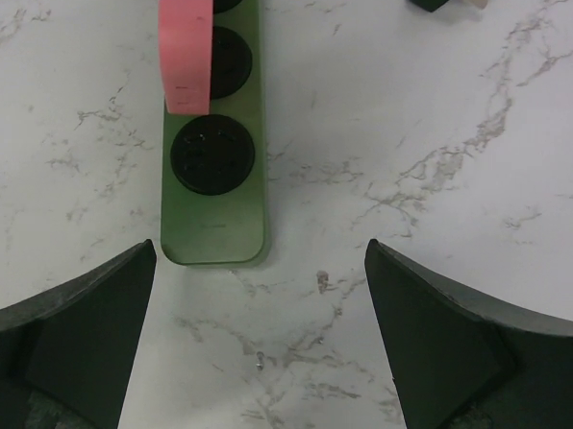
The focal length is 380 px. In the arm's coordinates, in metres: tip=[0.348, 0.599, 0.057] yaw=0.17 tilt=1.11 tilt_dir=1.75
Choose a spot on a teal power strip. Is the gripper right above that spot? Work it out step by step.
Teal power strip: at (219, 229)
Spot straight below the gripper: (259, 255)
Offset right in the picture ≈ -0.017 m
Offset up in the picture ≈ 0.011 m
Picture right, in the arm's axes = (cos(yaw), sin(yaw)) = (cos(0.17), sin(0.17)) = (0.986, 0.169)
Picture up, in the arm's axes = (-sin(yaw), cos(yaw)) = (-0.169, 0.986)
Move = offset right × picture right + offset up × picture up = -0.017 × (0.986, 0.169) + 0.011 × (-0.169, 0.986) = (-0.019, 0.008) m
Target = tip + move = (0.348, 0.599) + (-0.019, 0.008) = (0.329, 0.607) m
Distance to move = √((-0.019)² + 0.008²) = 0.021 m
Lined up (within 0.02 m)? 0.021 ≥ 0.02, so no
